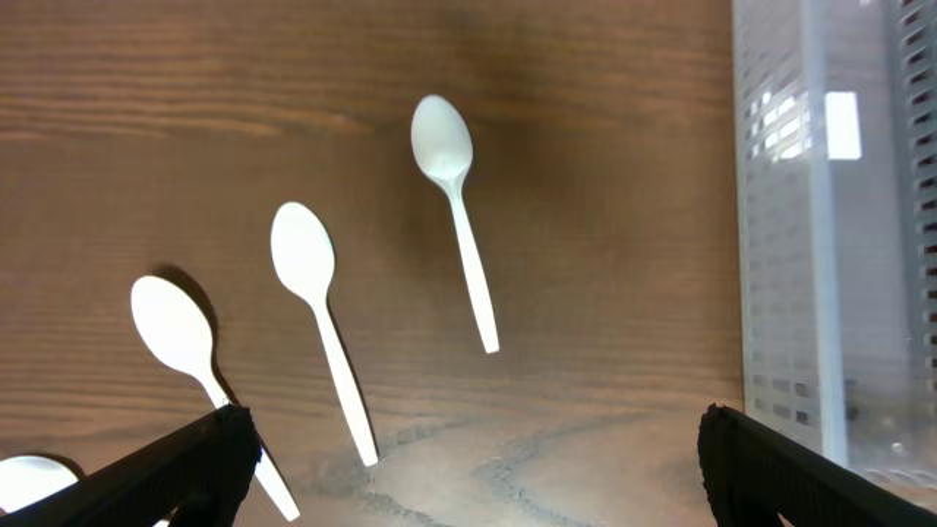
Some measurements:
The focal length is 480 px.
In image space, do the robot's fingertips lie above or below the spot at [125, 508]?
Above
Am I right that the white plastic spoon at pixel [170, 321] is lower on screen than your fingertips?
No
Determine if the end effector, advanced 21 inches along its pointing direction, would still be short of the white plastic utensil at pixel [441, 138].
No
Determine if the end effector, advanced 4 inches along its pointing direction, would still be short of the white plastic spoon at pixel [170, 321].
Yes
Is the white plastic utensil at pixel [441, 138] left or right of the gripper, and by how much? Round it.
2 centimetres left
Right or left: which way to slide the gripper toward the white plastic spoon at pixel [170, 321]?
Left
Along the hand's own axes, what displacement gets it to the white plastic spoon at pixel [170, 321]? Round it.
18 centimetres left / 8 centimetres down / 17 centimetres forward
